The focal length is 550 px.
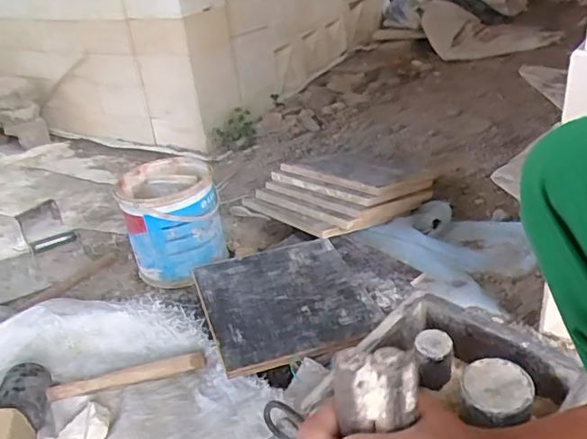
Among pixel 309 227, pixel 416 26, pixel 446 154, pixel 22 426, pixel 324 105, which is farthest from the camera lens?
pixel 416 26

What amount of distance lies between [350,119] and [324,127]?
0.122m

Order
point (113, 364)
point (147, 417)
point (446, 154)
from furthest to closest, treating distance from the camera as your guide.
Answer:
point (446, 154) > point (113, 364) > point (147, 417)

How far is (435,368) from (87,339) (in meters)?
0.534

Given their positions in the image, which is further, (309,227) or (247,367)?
(309,227)

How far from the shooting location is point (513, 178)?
1233mm

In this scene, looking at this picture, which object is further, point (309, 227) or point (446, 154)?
point (446, 154)

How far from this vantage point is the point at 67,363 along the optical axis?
0.848 metres

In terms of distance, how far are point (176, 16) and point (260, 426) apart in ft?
3.433

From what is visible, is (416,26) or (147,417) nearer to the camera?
(147,417)

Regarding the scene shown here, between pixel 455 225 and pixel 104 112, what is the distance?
1019 millimetres

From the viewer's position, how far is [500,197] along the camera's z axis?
1.183 meters

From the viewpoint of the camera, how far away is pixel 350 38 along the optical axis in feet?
7.554

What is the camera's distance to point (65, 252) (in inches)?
43.46

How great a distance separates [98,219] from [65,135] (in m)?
0.538

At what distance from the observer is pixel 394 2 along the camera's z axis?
8.221 feet

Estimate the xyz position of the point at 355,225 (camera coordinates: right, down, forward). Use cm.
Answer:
(11.3, 1.1, 100.6)

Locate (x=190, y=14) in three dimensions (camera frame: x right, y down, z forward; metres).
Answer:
(-0.261, -0.519, 1.390)

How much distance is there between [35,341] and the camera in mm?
844

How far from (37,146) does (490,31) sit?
1.797 m

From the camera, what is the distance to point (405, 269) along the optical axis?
3.139 feet

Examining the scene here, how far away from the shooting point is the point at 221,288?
861 millimetres

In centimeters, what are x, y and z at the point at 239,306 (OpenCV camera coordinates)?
(-8.2, 13.1, 82.9)
